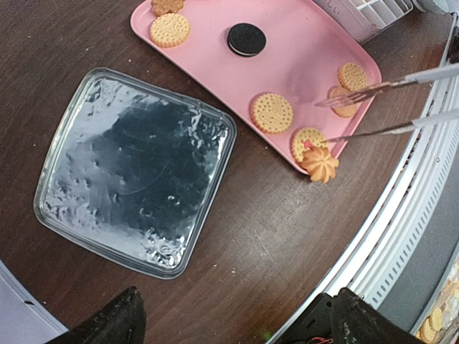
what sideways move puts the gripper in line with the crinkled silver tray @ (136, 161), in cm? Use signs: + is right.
-10.6
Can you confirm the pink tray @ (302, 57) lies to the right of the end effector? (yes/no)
yes
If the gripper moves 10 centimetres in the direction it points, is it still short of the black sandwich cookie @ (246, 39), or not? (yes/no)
yes
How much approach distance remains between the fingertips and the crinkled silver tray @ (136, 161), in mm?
158
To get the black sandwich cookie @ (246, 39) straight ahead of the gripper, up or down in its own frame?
up
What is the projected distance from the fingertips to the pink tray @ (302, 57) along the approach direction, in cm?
25.5
